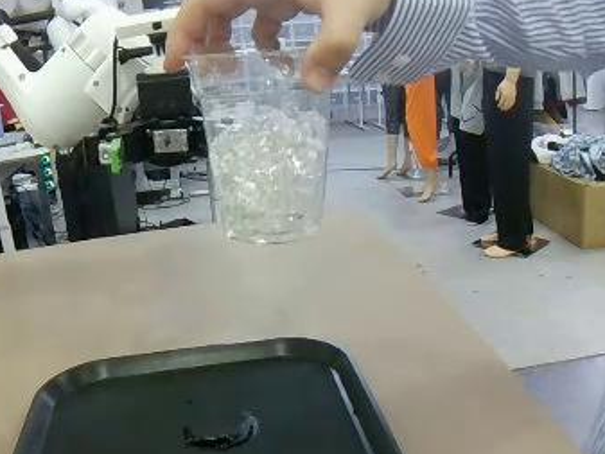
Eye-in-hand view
Question: i need the depth for pixel [485, 153]
Answer: Approx. 12.7 ft.

Question: Which has the lower depth value, pixel [550, 241] or pixel [96, 176]?
Answer: Pixel [96, 176].

Question: Say the depth of pixel [280, 332].
Answer: Approx. 2.0 ft.

Question: What depth does the camera see pixel [388, 176] at?
Answer: Approx. 17.1 ft.

Question: Find the depth of pixel [476, 426].
Answer: Approx. 1.4 ft.

Question: Distance of pixel [316, 331] from the lens?
Answer: Approx. 1.9 ft.

